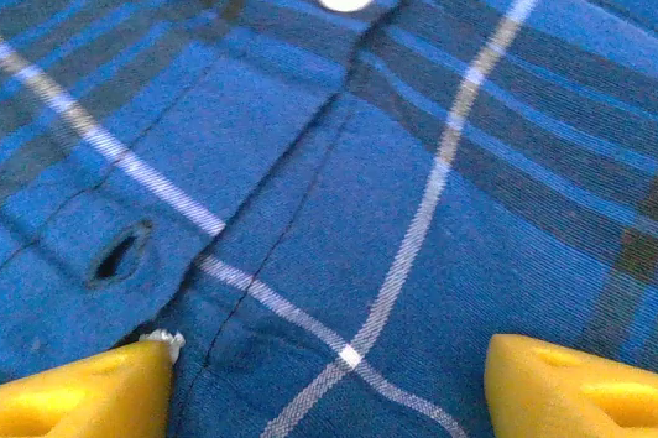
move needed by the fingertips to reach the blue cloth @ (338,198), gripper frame right by 0.3 centimeters / up by 1.9 centimeters / forward by 3.2 centimeters
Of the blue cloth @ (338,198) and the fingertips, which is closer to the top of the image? the blue cloth @ (338,198)
